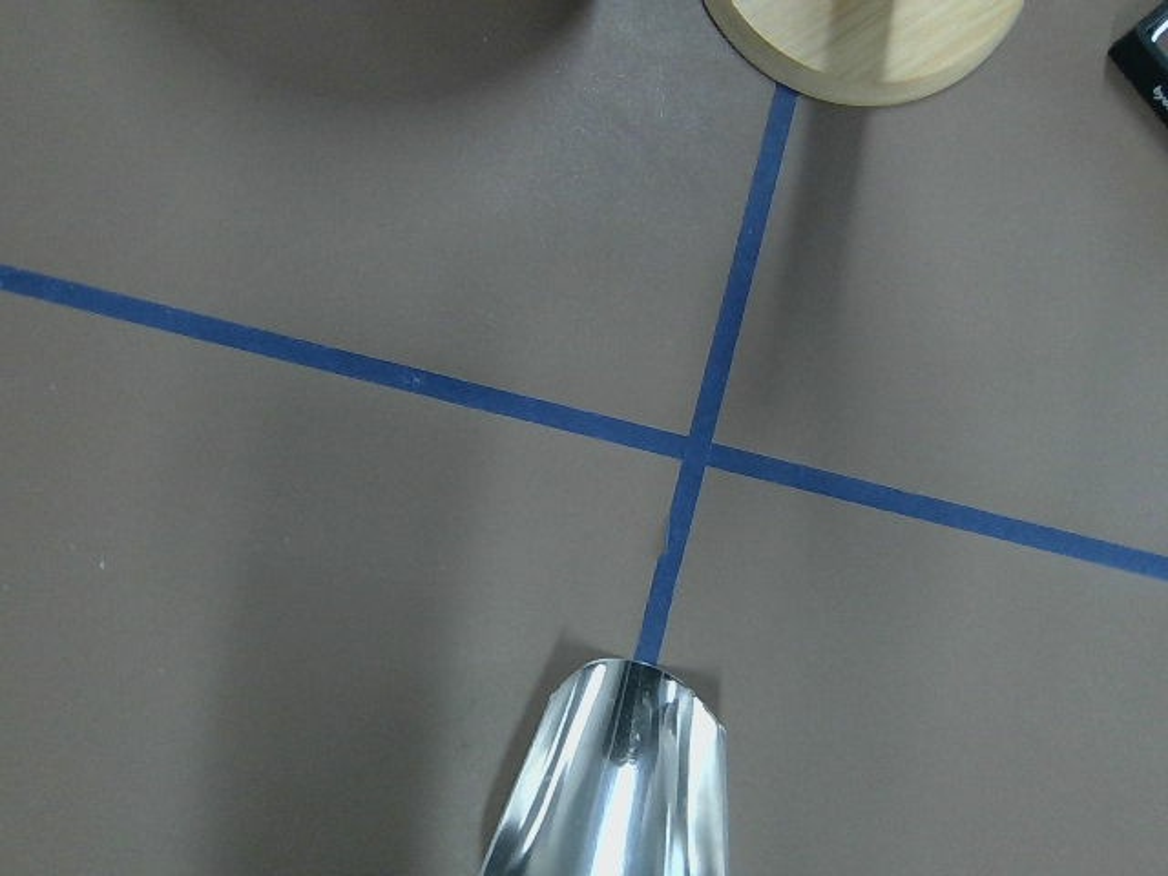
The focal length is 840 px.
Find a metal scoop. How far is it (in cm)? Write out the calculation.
Pixel: (617, 794)
Edges: (522, 767), (723, 767)
Apparent span = 723 - 522 = 201 px
True span ~ 7.9 cm
Distance from the camera = focal length * true span / apparent span = 840 * 7.9 / 201 = 33.0 cm
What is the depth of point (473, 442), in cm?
34.4
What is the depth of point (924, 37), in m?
0.35
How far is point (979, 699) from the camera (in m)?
0.35
